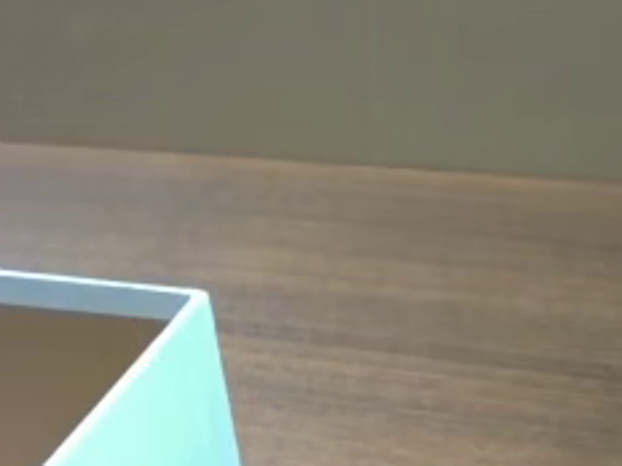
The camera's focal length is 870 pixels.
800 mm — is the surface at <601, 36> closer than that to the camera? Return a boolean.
True
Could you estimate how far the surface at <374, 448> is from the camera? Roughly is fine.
Around 388 mm
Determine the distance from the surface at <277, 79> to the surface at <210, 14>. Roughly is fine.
Around 65 mm
